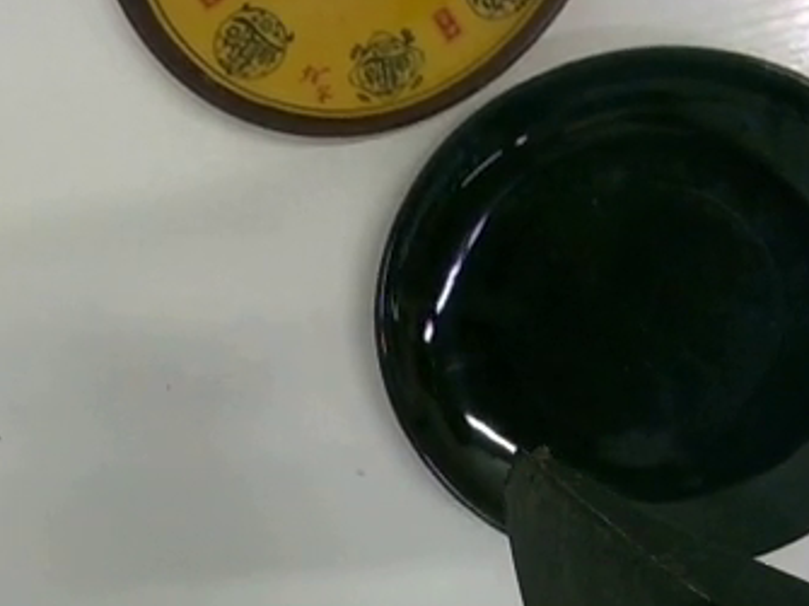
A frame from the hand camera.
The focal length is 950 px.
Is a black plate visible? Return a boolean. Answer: true
